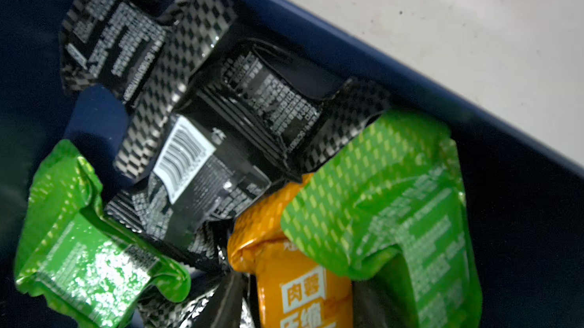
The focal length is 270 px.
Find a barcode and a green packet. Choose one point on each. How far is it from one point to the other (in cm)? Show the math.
Barcode: at (188, 149), depth ≈ 8.7 cm
Green packet: at (83, 262), depth ≈ 11.2 cm
Gap across the image ≈ 7.1 cm
Depth gap = 11.2 − 8.7 = 2.5 cm
Distance = √(gap across the image² + depth gap²) = √(7.1² + 2.5²) = 7.5 cm
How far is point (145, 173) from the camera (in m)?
0.10
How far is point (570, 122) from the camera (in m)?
0.12
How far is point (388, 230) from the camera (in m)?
0.08
